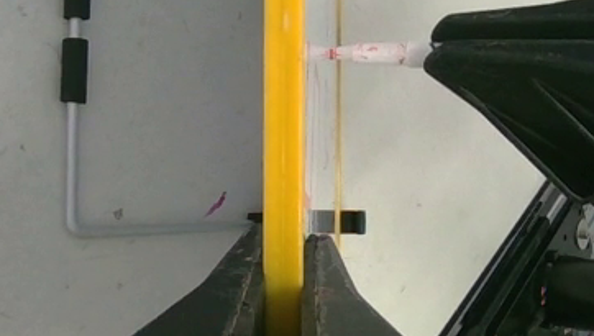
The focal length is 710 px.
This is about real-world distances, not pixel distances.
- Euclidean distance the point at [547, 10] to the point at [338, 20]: 18.2 centimeters
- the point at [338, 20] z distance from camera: 41.4 centimeters
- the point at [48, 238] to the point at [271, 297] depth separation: 17.9 centimeters
